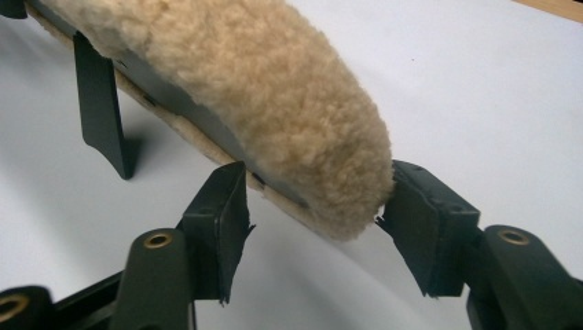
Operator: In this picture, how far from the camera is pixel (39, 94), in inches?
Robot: 9 in
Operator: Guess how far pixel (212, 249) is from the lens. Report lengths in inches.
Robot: 3 in
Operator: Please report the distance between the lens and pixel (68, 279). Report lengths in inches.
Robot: 6 in
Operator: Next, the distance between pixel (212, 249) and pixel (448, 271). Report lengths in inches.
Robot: 2 in
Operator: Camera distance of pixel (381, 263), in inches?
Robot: 6 in
